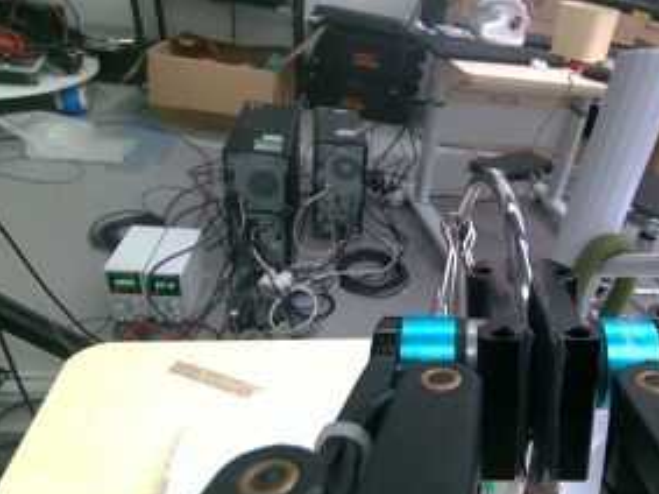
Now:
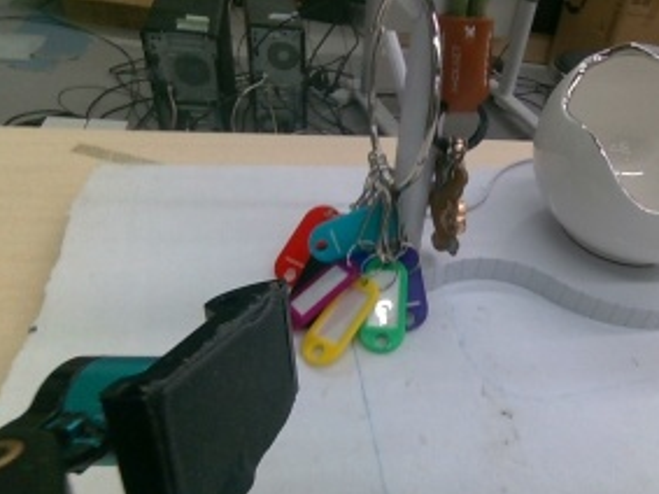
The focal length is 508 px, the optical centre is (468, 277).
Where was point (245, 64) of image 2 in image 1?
[310, 166]
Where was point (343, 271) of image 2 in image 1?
out of view
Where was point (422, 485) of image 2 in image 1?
out of view
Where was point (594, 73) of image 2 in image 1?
out of view
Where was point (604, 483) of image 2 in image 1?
out of view
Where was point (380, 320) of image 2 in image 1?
out of view
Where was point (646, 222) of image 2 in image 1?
out of view
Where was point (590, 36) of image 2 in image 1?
hidden
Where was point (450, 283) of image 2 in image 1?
out of view
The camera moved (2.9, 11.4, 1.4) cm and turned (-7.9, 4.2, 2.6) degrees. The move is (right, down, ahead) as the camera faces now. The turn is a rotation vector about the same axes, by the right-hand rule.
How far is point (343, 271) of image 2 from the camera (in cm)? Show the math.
In image 1: out of view, so can't triangulate
Depth by eye ≈ 24.5 cm
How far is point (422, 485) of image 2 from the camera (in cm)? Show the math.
In image 1: out of view, so can't triangulate
Depth by eye ≈ 19.8 cm
